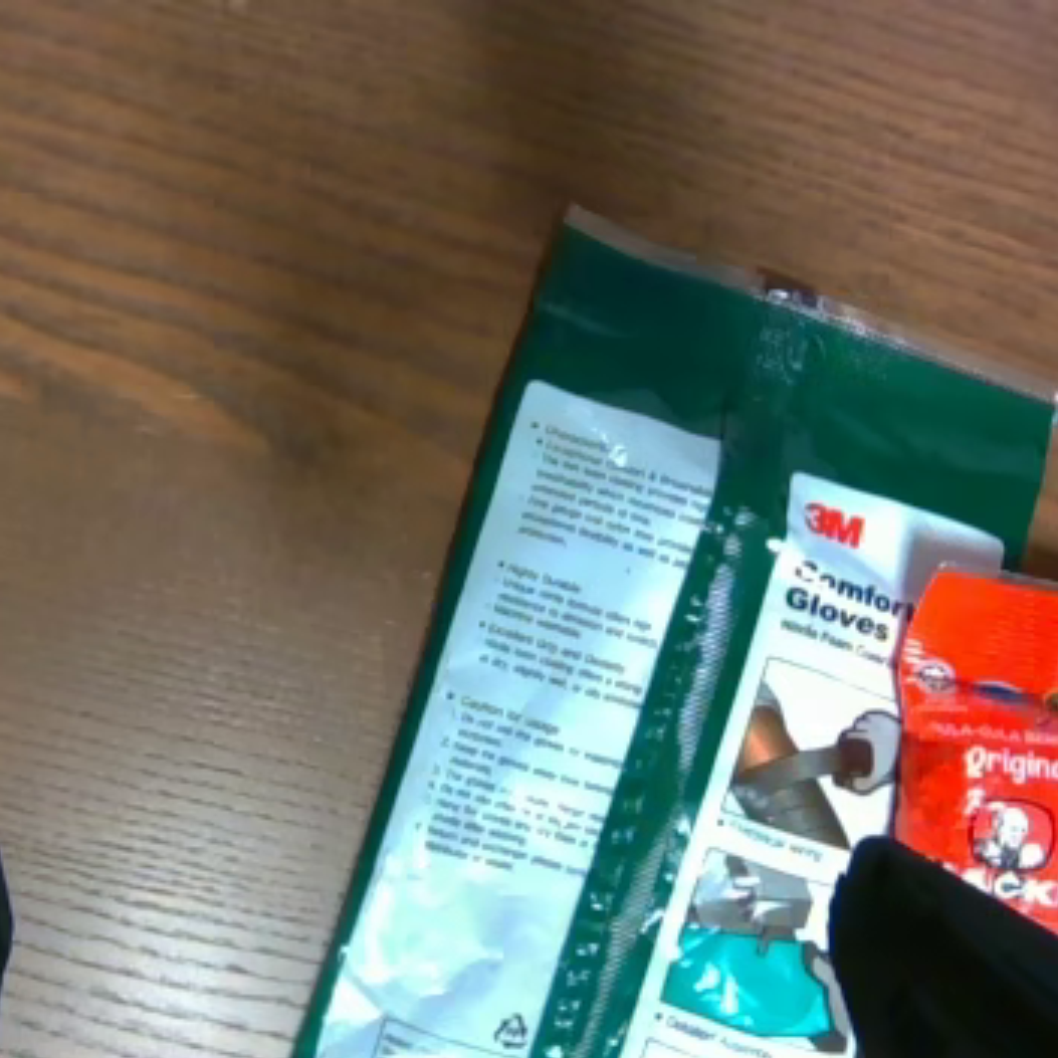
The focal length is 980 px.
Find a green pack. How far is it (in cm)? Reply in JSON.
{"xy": [752, 462], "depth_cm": 24.4}
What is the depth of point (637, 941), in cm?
23.2
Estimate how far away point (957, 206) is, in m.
0.260
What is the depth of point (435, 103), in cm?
25.2
